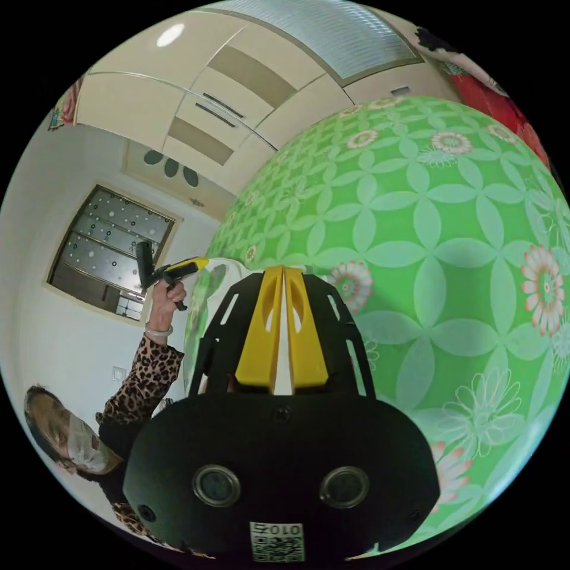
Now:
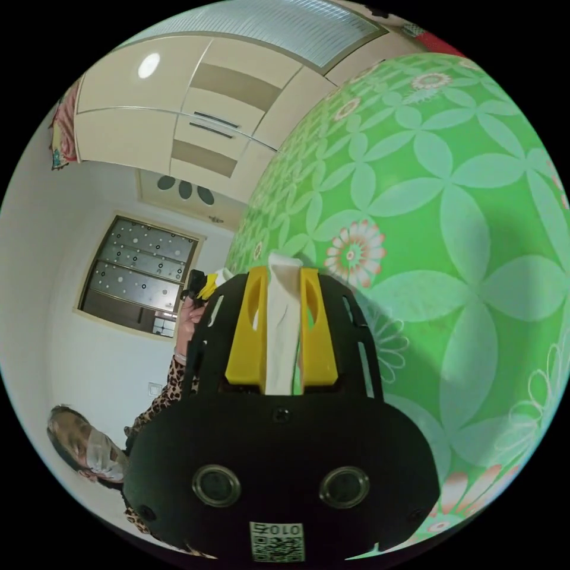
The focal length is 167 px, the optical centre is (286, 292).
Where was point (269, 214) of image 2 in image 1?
[265, 220]
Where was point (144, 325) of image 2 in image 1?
[108, 304]
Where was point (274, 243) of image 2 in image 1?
[271, 252]
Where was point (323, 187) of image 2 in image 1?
[328, 216]
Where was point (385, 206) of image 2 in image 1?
[378, 257]
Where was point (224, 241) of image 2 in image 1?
[203, 227]
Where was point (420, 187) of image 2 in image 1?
[407, 250]
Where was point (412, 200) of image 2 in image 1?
[399, 258]
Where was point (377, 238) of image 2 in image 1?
[368, 280]
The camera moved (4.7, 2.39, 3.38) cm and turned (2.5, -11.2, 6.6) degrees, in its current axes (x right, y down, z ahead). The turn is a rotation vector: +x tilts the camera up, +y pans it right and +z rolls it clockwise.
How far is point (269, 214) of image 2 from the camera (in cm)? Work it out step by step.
Same point in image 1: (265, 220)
Lens distortion: small
Without the rotation = (265, 220) rotated by (-2.5, 11.2, -6.6) degrees = (290, 230)
Parallax in x = 290 - 269 = 21 px
Pixels from centre = 290 - 286 = 4 px
Depth = (focal length * move right - pixels from centre * move ahead) / parallax = (167 * 4.7 - 4 * 3.38) / 21 = (784.9 - 13.52) / 21 = 771.38 / 21 = 36.7 cm
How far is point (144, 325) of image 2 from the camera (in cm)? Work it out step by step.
Same point in image 1: (108, 304)
Lens distortion: too large to triangulate
Depth by eye ~ 157.4 cm
